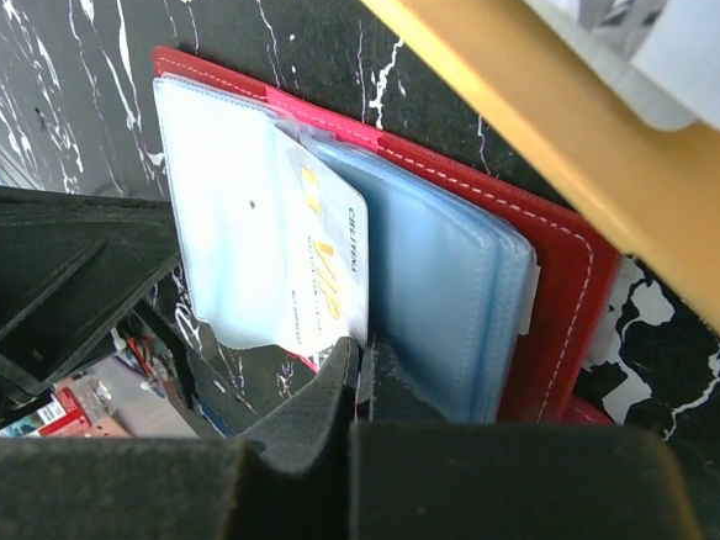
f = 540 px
Prompt: Q: distance between the surface at (x=98, y=40) and the surface at (x=88, y=269)? A rough figure will do. Reply in plain English.
Response: Between the surface at (x=98, y=40) and the surface at (x=88, y=269), the distance is 96mm.

Prompt: camera to the surface at (x=88, y=269) distance pls
A rough figure will do. Reply in plain English.
Response: Along the camera's viewing axis, the surface at (x=88, y=269) is 196mm out.

Prompt: Give me the depth of the surface at (x=388, y=356). A rough figure will do. Reply in plain English.
Response: From the lens, the surface at (x=388, y=356) is about 122mm away.

Prompt: How far would I have to move to get from the surface at (x=229, y=74) to the surface at (x=388, y=356) in a straight line? A rough figure will do. Reply in plain English.
Response: The Euclidean distance from the surface at (x=229, y=74) to the surface at (x=388, y=356) measures 94mm.

